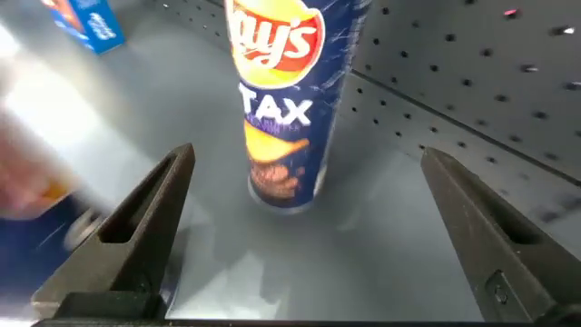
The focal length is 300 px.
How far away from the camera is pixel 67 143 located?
27.6 centimetres

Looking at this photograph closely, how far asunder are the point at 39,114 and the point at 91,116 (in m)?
0.05

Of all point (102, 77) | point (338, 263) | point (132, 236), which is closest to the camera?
point (132, 236)

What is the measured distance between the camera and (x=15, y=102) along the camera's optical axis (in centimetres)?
30.8

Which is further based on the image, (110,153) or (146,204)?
(110,153)

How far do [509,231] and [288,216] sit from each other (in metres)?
0.19

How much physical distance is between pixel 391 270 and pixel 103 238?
21.2 centimetres

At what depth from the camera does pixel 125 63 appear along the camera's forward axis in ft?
1.12

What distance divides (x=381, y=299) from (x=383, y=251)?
0.121 ft

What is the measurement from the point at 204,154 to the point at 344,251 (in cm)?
15.0

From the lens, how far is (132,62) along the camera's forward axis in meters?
0.34

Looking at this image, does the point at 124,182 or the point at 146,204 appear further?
the point at 124,182

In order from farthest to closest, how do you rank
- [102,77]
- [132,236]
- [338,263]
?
[102,77]
[338,263]
[132,236]

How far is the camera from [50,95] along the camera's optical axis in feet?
1.03

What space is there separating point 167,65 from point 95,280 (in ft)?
1.04

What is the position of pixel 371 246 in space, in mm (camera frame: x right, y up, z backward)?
(66, -69, -244)

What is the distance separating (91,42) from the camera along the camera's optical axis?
1.151ft

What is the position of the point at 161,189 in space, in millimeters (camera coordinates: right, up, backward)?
(-40, -8, -91)

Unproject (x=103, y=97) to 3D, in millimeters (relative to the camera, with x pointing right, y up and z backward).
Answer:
(-197, 67, -311)

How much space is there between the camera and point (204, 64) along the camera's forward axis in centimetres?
33.4

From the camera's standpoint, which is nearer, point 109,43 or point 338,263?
point 338,263

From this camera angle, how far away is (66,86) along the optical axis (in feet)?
1.06

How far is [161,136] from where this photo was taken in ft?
0.92
